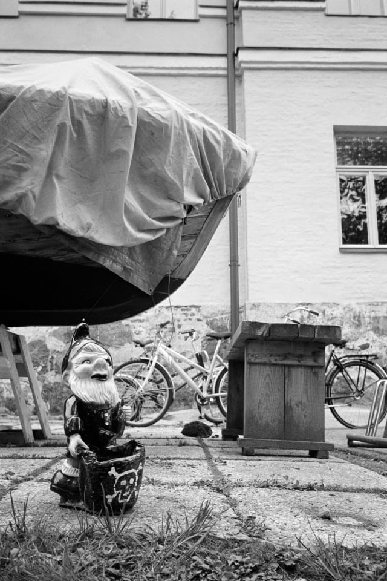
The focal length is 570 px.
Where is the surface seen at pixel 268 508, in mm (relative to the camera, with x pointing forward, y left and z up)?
(1875, -245, -715)

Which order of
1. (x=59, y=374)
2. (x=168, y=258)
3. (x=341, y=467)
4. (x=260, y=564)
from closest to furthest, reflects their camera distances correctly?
(x=260, y=564) < (x=168, y=258) < (x=341, y=467) < (x=59, y=374)

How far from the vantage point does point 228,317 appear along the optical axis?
7617mm

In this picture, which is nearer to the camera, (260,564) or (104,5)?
(260,564)

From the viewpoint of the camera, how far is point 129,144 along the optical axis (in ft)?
6.08

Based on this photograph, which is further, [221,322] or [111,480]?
[221,322]

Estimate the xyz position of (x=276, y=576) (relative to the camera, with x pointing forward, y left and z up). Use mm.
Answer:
(1235, -178, -617)

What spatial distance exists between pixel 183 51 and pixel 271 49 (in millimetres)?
1261

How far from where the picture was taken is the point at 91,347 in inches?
74.5

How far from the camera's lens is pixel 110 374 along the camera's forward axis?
1.88 metres

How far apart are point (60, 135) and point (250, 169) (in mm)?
1001

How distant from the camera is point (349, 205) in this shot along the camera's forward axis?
812cm

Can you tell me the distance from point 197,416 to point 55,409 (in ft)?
6.07

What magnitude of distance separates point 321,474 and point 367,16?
7621 millimetres

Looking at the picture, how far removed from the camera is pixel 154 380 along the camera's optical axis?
21.8ft

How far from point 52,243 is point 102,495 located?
113cm

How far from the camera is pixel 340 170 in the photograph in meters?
8.17

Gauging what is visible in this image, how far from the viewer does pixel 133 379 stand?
654 centimetres

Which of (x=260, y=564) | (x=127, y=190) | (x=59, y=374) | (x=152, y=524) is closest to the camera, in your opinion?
(x=260, y=564)

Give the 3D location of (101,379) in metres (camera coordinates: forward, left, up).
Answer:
(1.84, 0.30, -0.29)

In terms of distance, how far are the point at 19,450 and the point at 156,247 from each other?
1.90m

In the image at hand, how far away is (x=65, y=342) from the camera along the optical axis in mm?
7617

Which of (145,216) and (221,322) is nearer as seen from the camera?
(145,216)
